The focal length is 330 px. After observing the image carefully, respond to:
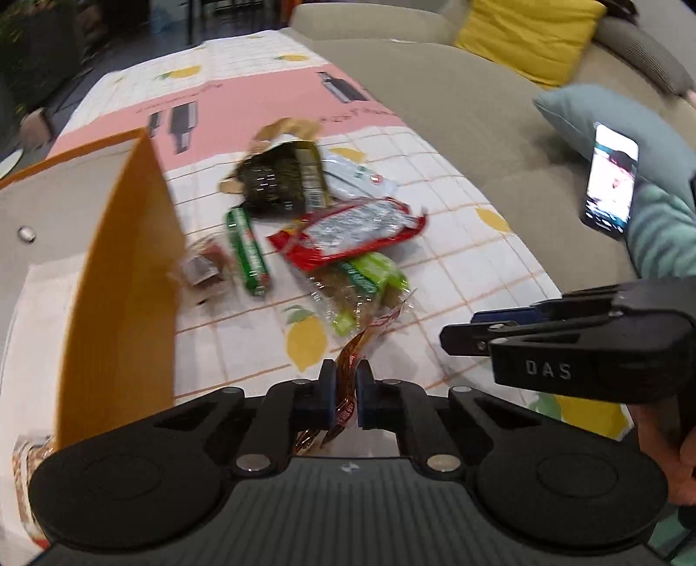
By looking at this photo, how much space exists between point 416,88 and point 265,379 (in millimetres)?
572

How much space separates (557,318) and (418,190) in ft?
0.681

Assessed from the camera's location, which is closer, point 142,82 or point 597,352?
point 597,352

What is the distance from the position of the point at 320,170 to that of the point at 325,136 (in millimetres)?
128

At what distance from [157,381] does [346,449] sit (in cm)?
12.5

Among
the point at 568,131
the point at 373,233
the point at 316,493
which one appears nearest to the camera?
the point at 316,493

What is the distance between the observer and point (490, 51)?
29.18 inches

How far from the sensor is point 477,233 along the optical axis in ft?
0.991

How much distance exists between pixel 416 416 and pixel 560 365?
54mm

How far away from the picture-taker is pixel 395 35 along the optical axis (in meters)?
0.812

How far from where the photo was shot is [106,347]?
0.115 meters

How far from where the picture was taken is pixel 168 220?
8.60 inches

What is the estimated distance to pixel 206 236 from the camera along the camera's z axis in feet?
0.891

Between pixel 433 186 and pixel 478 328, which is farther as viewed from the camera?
pixel 433 186

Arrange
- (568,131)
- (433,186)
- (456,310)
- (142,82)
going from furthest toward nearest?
(142,82) → (568,131) → (433,186) → (456,310)

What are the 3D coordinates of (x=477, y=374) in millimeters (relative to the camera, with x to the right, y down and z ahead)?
(95, 61, 222)

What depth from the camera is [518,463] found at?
0.053 m

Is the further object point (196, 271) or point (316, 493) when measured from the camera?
point (196, 271)

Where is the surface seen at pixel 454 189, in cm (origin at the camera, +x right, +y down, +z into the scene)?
(11.8, -11.4, 33.8)

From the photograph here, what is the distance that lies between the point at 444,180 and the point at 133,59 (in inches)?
135.88

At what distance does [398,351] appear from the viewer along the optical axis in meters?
0.228

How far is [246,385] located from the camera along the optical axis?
20.4 cm

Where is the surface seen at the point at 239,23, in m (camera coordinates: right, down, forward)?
(-1.216, -2.967, 2.528)
